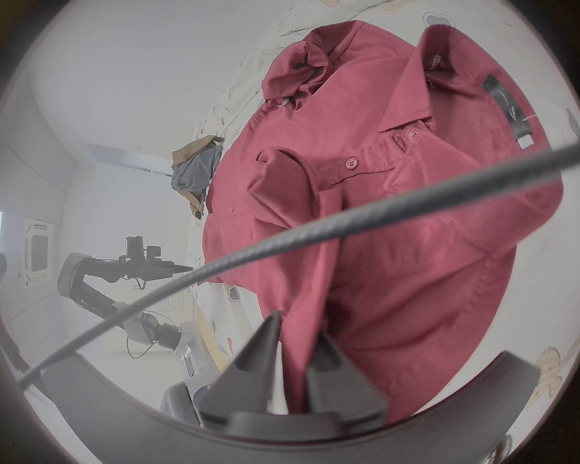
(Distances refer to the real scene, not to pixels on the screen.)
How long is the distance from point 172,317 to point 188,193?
263.9 cm

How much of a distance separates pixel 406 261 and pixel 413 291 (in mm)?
21

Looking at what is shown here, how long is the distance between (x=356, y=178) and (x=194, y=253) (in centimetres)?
91.1

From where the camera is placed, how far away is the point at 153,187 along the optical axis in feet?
7.85

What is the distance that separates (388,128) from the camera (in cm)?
10.0

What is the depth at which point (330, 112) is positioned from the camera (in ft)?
0.50

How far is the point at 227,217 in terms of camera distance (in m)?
0.36

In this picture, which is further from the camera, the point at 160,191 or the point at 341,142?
the point at 160,191

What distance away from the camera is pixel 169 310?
2106 millimetres

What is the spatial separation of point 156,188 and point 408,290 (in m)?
3.67

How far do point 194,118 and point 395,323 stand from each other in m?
1.82

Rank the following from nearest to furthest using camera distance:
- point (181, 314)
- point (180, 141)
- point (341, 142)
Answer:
point (341, 142) → point (180, 141) → point (181, 314)

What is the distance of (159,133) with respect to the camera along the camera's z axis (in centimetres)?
126.6

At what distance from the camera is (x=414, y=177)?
0.08m

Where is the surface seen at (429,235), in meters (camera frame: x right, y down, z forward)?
(0.090, 0.002, 0.079)

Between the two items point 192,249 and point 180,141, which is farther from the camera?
point 180,141

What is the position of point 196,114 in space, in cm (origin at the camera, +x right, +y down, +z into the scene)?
(-84.2, -107.0, 107.9)

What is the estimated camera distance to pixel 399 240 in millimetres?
95

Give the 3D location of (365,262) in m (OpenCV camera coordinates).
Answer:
(0.058, 0.023, 0.111)

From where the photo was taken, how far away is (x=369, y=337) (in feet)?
0.32

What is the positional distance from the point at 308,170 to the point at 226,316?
37.1 cm

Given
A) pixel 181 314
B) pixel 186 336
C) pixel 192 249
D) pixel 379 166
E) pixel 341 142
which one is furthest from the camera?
pixel 181 314

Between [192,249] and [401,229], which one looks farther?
[192,249]
